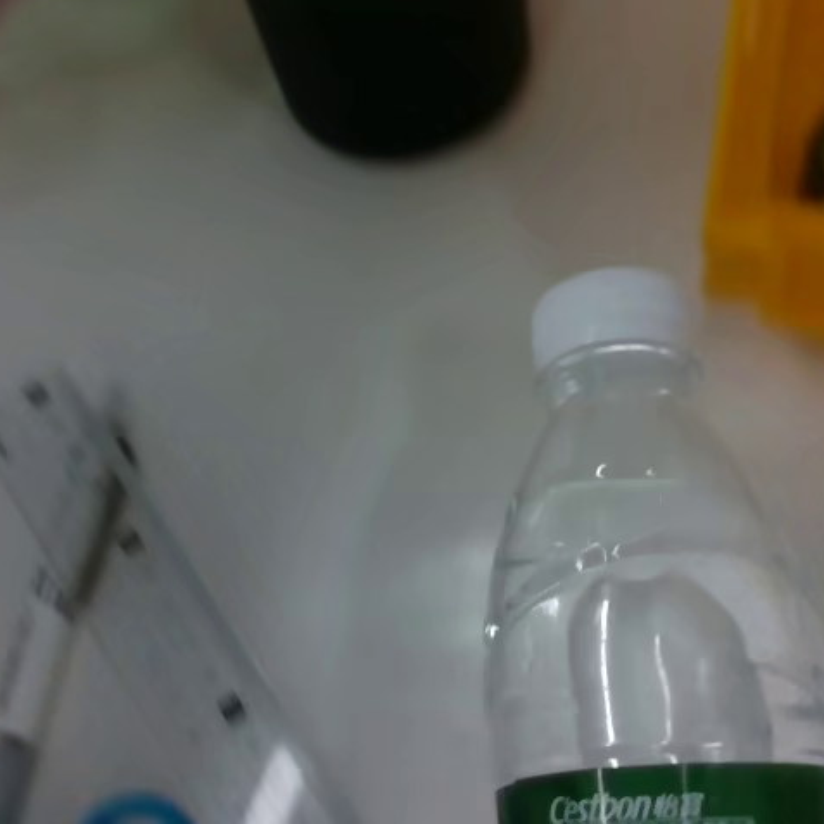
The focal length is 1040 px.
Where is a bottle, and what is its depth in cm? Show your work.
Pixel: (384, 73)
Endpoints: (277, 76), (522, 76)
Apparent size = 522 - 277 = 245 px
Physical size ≈ 7.4 cm
Depth = focal length * physical size / apparent size = 1040 * 7.4 / 245 = 31.4 cm
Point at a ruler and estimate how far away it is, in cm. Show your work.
Pixel: (161, 633)
Endpoints: (104, 653), (204, 591)
Apparent size = sqrt((204 - 104)^2 + (653 - 591)^2) = 118 px
Physical size ≈ 3.0 cm
Depth = focal length * physical size / apparent size = 1040 * 3.0 / 118 = 26.4 cm
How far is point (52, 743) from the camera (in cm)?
26.6
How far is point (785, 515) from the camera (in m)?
0.261
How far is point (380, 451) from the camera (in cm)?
28.6
